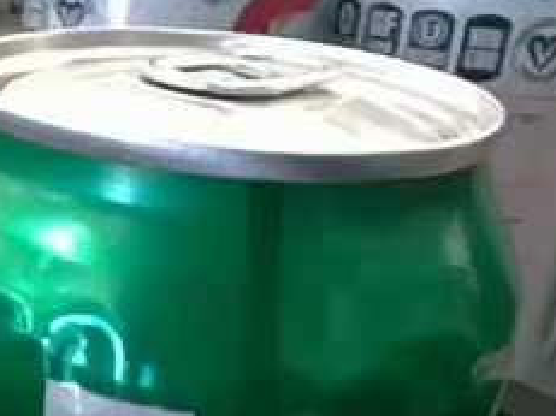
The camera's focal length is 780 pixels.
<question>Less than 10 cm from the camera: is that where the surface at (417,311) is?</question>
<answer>Yep</answer>
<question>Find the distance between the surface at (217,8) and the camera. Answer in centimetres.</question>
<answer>About 13.0 cm</answer>
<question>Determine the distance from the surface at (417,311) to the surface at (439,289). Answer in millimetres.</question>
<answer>About 3 mm</answer>
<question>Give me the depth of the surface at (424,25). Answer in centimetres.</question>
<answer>About 14.5 cm</answer>
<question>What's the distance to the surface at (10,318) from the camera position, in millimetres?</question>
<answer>About 57 mm</answer>
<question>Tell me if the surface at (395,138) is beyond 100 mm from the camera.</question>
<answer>Nope</answer>
